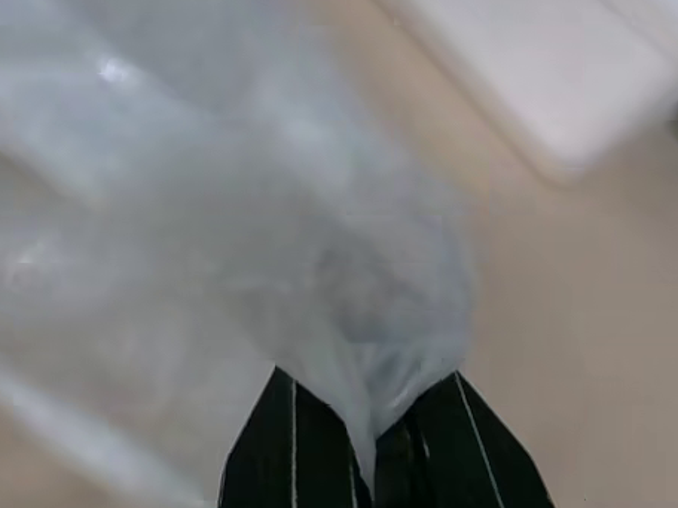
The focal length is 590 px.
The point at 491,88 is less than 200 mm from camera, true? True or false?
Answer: False
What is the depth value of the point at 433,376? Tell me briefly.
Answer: Estimated at 73 mm.
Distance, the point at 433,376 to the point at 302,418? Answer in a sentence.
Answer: That's roughly 17 mm.
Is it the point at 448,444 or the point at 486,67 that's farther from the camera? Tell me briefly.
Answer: The point at 486,67.
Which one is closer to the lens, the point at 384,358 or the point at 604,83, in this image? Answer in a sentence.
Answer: That would be the point at 384,358.
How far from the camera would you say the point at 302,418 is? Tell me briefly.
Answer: 66 mm.
